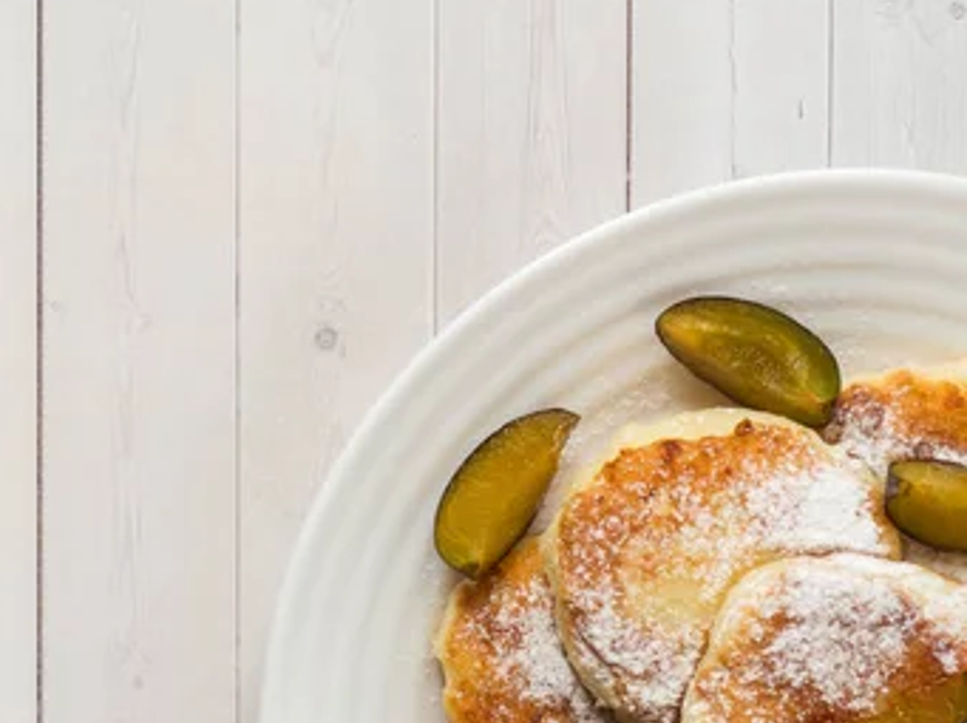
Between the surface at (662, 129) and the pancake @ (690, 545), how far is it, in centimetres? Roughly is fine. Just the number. 11
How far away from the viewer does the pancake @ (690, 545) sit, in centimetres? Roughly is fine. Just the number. 68
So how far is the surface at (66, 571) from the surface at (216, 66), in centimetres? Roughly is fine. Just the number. 12
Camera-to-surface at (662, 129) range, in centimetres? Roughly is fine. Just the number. 74
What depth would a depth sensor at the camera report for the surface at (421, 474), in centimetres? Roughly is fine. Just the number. 71
